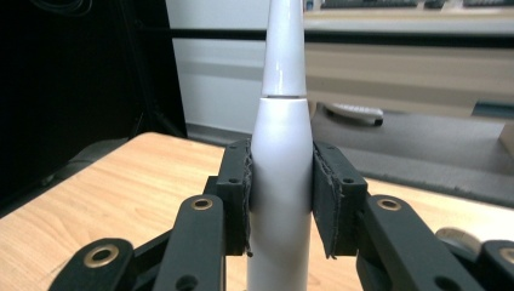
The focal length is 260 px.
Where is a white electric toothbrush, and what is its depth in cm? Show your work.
Location: (283, 135)
Edge pixels: (251, 144), (312, 146)
Apparent size = √((312 − 251)² + (146 − 144)²) = 61 px
Actual size ≈ 2.2 cm
Depth = focal length × actual size ÷ apparent size = 260 × 2.2 ÷ 61 = 9.4 cm
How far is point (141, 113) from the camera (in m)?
1.42
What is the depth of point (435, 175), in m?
1.35
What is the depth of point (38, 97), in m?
1.08
